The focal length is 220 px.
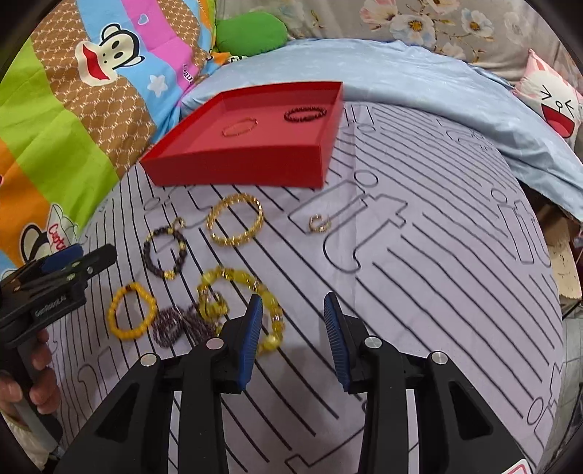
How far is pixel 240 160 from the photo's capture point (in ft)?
0.687

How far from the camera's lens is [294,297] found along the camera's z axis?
16.2cm

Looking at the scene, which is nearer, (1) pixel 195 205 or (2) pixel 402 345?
(2) pixel 402 345

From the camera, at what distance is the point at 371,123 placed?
29.2 centimetres

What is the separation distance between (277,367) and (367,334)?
79 mm

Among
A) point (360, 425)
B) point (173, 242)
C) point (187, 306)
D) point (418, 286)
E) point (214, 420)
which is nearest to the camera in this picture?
point (214, 420)

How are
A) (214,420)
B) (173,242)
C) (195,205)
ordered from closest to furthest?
1. (214,420)
2. (173,242)
3. (195,205)

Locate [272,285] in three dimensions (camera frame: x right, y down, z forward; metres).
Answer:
(-0.016, 0.030, 0.171)

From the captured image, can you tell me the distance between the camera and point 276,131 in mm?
307

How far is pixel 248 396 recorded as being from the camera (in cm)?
12.5

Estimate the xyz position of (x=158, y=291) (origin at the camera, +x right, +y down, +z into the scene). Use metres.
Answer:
(-0.125, 0.043, 0.182)

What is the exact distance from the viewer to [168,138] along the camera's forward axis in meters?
0.279

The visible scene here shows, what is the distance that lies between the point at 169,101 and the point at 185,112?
55mm

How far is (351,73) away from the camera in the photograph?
1.241ft

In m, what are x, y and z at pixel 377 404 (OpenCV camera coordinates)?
(0.024, 0.044, 0.048)

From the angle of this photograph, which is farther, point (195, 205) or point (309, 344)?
point (195, 205)

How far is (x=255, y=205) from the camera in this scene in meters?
0.220

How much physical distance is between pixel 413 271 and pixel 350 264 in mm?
51

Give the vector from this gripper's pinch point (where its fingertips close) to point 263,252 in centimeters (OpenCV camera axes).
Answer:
(-2.5, -3.1, 5.9)

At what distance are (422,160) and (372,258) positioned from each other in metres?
0.162

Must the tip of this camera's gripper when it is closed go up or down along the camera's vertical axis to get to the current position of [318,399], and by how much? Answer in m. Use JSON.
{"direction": "down", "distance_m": 0.061}

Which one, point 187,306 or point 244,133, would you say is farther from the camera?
point 244,133

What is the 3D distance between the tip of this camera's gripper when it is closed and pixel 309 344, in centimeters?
3.4

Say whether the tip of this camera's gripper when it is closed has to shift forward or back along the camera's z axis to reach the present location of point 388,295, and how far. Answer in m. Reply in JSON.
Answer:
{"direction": "forward", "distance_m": 0.022}

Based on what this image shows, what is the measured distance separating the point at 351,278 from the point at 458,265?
0.313ft

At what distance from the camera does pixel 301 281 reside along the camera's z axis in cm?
16.9

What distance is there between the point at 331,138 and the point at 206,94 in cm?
39.1
